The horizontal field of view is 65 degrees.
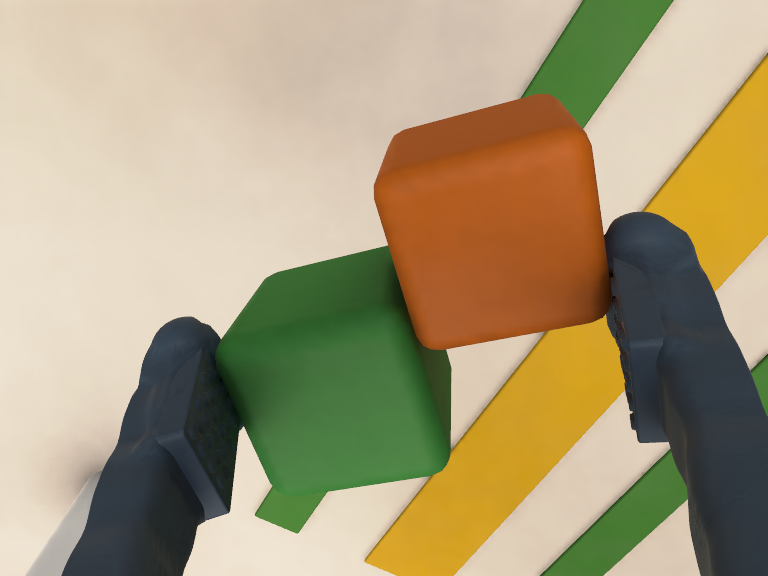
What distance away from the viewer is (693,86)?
244mm

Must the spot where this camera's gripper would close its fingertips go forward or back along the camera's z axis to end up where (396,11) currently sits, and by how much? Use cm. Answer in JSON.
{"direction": "forward", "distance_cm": 10.1}

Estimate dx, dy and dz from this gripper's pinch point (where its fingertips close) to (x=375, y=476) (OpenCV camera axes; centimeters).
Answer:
(-0.8, 3.4, -0.1)

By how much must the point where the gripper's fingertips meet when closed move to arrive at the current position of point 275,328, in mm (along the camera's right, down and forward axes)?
(-29, 0, -9)

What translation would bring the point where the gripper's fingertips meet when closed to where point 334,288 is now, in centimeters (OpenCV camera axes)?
(-1.7, -0.8, 0.1)

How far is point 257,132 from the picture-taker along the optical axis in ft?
0.857

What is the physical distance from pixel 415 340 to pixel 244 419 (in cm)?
4.3

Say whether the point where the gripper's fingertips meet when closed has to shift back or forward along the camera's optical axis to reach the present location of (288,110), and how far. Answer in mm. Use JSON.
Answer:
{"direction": "forward", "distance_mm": 121}

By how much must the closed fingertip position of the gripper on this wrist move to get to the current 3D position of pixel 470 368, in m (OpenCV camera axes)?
(0.039, 0.034, 0.176)

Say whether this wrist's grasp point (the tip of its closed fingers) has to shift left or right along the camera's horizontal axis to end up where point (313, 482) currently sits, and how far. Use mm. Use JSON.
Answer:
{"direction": "left", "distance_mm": 22}

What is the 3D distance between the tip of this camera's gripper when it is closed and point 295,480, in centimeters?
4.5

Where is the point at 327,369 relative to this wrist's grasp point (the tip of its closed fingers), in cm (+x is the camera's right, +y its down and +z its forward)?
(-1.7, 0.9, -1.1)

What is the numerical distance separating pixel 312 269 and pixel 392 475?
5.5 cm

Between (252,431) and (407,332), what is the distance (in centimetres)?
4.3

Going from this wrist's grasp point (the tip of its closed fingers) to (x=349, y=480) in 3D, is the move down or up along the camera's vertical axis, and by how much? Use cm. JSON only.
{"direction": "down", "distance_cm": 3.6}

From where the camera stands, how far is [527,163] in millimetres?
102

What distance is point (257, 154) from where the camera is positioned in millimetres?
266

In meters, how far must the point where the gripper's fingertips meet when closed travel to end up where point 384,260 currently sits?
0.018

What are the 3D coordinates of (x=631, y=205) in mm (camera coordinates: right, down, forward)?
(111, -37, 268)

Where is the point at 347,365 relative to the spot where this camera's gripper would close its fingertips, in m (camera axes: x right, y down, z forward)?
(-0.013, 0.008, -0.012)
